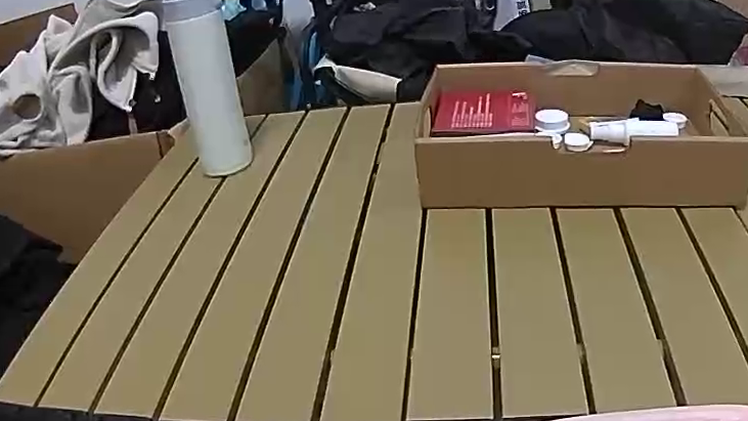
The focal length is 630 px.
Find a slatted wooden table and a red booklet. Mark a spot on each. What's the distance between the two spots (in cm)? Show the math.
Slatted wooden table: at (568, 309), depth ≈ 44.8 cm
Red booklet: at (483, 112), depth ≈ 64.8 cm
Gap across the image ≈ 19.5 cm
Depth gap = 64.8 − 44.8 = 20.0 cm
Straight-line distance = √(gap across the image² + depth gap²) = √(19.5² + 20.0²) = 27.9 cm
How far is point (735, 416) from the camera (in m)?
0.296
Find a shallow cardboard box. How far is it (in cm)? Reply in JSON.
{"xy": [583, 176], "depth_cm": 53.8}
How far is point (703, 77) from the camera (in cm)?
64.6
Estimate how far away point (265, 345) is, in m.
0.436
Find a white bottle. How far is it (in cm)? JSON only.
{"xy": [205, 74], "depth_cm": 59.9}
